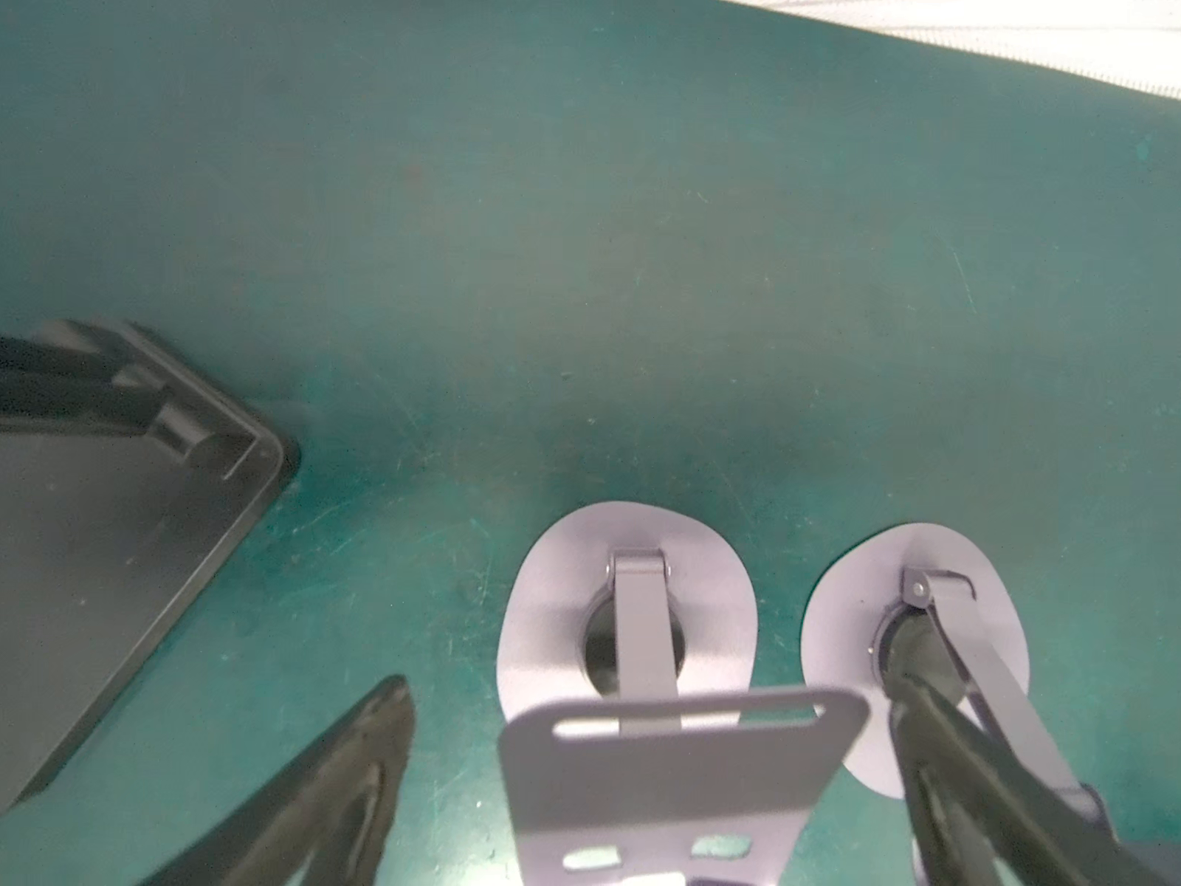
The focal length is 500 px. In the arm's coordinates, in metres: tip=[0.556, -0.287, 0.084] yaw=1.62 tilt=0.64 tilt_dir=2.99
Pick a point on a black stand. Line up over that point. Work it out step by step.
Black stand: at (102, 552)
Going straight down, the gripper lands at: (622, 654)
Gap right in the image ≈ -0.145 m
Gap up in the image ≈ 0.025 m
Image right, in the arm's axes = (cos(yaw), sin(yaw)) = (cos(1.62), sin(1.62)) = (-0.049, 0.999)
Image up, in the arm's axes = (-sin(yaw), cos(yaw)) = (-0.999, -0.049)
Move = gap right × image right + gap up × image up = -0.145 × (-0.049, 0.999) + 0.025 × (-0.999, -0.049) = (-0.018, -0.146) m
Target = tip + move = (0.556, -0.287) + (-0.018, -0.146) = (0.538, -0.433) m
Length of the move = √((-0.018)² + (-0.146)²) = 0.147 m
Lined up already (within 0.02 m)? 0.147 ≥ 0.02, so no
